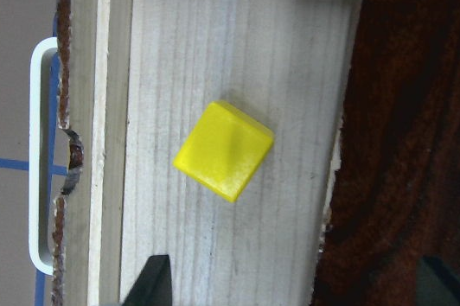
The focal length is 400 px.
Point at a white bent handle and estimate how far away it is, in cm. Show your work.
Position in the image: (41, 58)
Endpoints: (39, 269), (43, 40)
Apparent span = √((43 − 39)² + (269 − 40)²) = 229 px
Actual span ≈ 16.3 cm
Depth = focal length × actual span ÷ apparent span = 400 × 16.3 ÷ 229 = 28.5 cm
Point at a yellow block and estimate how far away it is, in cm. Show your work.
Position in the image: (227, 144)
Endpoints: (193, 129), (256, 169)
Apparent span = √((256 − 193)² + (169 − 129)²) = 75 px
Actual span ≈ 4.7 cm
Depth = focal length × actual span ÷ apparent span = 400 × 4.7 ÷ 75 = 25.1 cm
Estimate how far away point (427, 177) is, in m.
0.218
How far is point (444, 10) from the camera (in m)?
0.207
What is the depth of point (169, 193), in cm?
31.2
